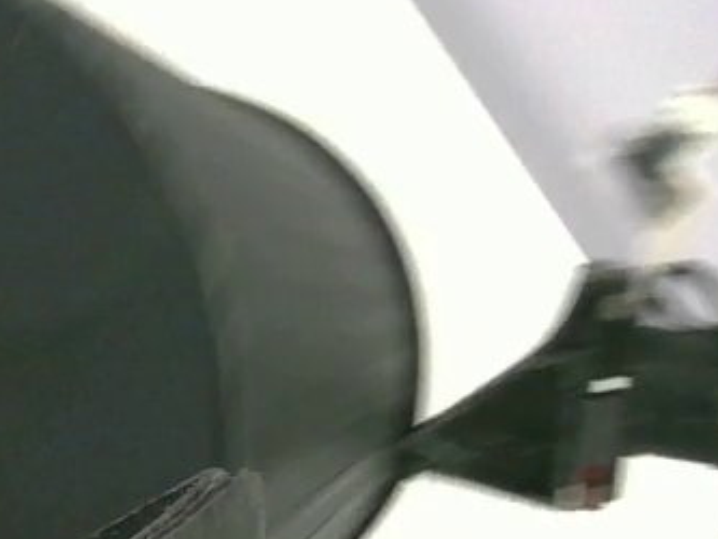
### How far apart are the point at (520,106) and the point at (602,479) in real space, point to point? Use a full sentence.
distance from the point at (520,106) to the point at (602,479) is roughly 484 millimetres

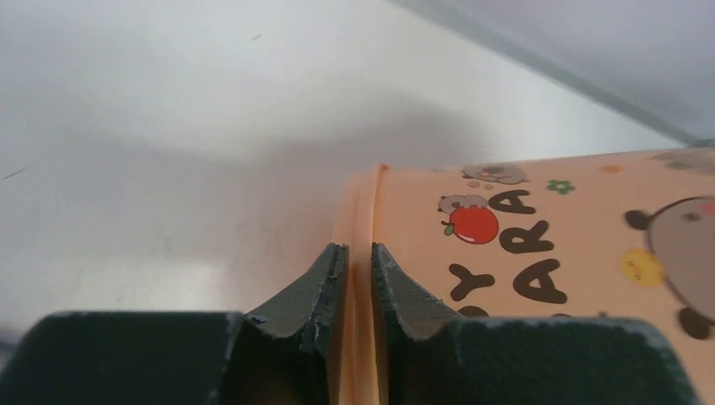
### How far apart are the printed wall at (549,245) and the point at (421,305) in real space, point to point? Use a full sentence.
distance from the printed wall at (549,245) to the point at (421,305) is roughly 102 millimetres

